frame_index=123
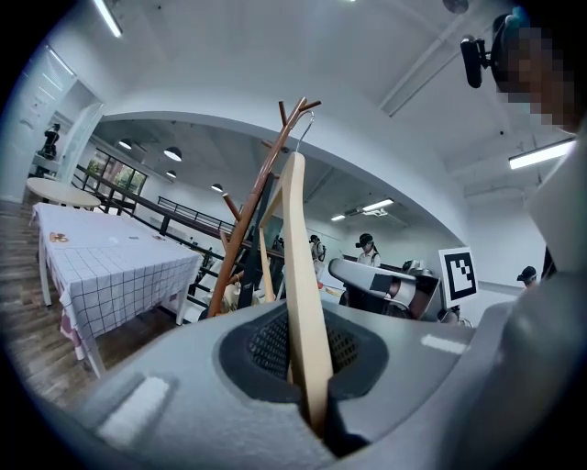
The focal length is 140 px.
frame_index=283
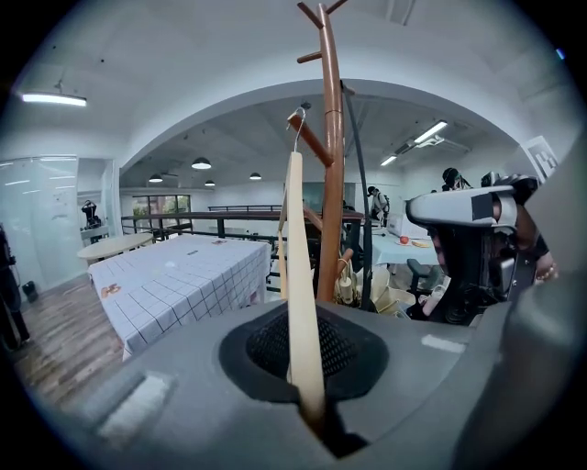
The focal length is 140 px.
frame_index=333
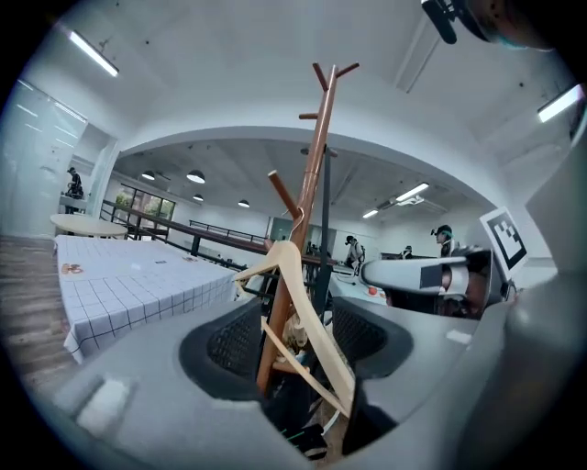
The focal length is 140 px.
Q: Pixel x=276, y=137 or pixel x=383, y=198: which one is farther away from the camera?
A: The farther one is pixel x=383, y=198.
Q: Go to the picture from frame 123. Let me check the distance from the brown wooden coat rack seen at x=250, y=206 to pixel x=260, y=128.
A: They're about 4 feet apart.
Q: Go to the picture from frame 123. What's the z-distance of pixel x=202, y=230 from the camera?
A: About 4 feet.
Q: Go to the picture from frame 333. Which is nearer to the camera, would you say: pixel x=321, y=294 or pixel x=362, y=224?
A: Pixel x=321, y=294 is nearer.
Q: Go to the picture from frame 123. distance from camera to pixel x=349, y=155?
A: About 4 feet.
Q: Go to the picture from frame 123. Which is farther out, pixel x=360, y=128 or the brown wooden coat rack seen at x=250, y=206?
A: It would be pixel x=360, y=128.
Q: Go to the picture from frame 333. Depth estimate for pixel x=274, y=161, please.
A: Estimated at 13 feet.
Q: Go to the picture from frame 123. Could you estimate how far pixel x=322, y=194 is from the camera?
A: I'd say 16 feet.
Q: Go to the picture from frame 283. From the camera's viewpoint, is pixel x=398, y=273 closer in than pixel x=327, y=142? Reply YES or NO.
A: NO.
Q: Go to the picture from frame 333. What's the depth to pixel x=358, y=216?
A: Somewhere near 19 feet.
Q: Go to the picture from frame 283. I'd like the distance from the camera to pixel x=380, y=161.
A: About 15 feet.
